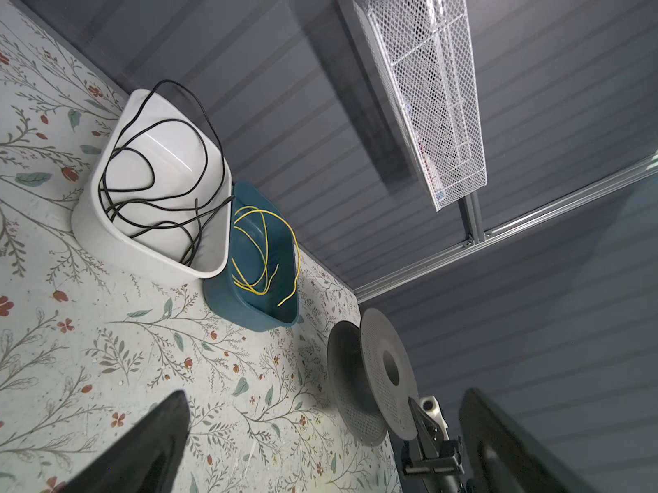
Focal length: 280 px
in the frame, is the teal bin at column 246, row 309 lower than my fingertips No
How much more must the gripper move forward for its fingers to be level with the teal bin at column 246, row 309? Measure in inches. Around 9.5 inches
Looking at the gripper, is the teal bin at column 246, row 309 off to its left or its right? Left
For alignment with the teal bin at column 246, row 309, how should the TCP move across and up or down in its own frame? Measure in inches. Left 4.1 inches; down 6.0 inches
